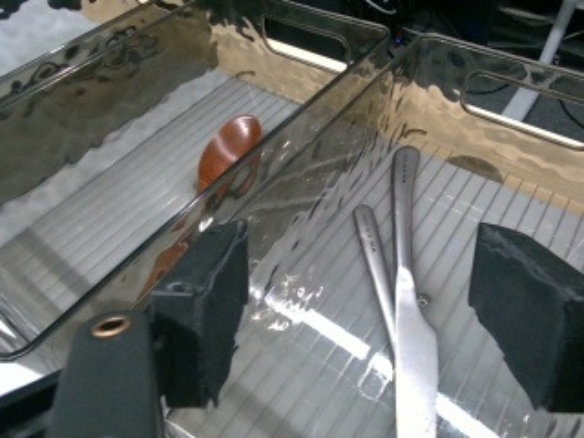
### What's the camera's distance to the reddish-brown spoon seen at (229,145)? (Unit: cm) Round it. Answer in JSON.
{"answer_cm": 28}

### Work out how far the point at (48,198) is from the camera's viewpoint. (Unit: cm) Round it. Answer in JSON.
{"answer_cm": 29}

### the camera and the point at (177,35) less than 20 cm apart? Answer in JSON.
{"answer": false}

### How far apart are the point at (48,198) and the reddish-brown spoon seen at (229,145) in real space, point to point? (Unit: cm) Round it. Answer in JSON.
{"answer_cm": 13}

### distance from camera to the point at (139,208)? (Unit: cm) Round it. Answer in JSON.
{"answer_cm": 28}

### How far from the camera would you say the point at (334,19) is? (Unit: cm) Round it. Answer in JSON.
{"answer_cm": 27}

